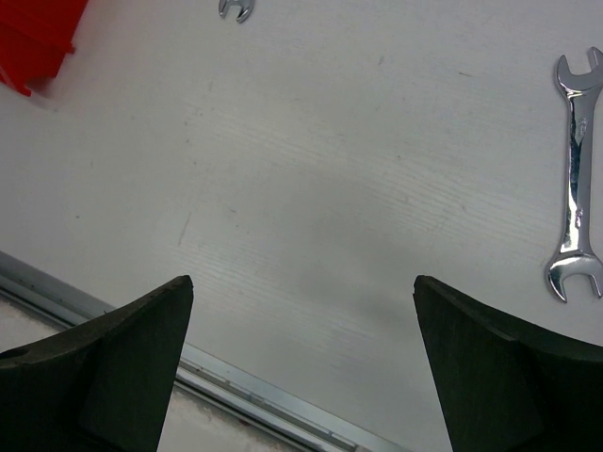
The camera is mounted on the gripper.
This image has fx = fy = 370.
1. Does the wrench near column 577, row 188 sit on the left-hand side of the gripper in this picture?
no
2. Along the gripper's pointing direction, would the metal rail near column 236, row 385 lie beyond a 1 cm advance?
yes
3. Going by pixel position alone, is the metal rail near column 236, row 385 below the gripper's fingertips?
yes
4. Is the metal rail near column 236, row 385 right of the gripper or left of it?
left
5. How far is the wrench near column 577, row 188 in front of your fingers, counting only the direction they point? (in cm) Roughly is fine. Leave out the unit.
10
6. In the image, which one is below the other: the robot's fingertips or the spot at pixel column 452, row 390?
the spot at pixel column 452, row 390
